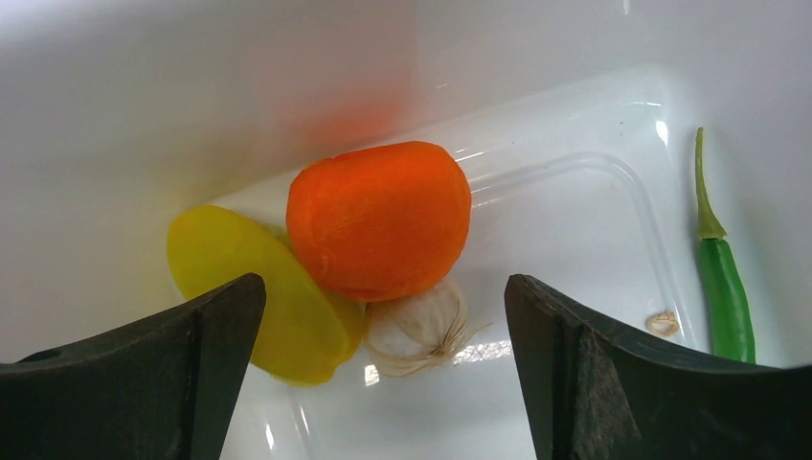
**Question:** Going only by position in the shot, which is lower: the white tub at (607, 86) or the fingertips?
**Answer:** the fingertips

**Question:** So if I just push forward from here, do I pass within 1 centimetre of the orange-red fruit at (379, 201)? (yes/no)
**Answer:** no

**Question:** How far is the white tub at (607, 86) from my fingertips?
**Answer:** roughly 13.9 centimetres

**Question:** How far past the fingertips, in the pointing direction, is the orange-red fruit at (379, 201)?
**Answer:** roughly 1.6 centimetres

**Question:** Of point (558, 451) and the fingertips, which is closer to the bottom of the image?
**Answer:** point (558, 451)

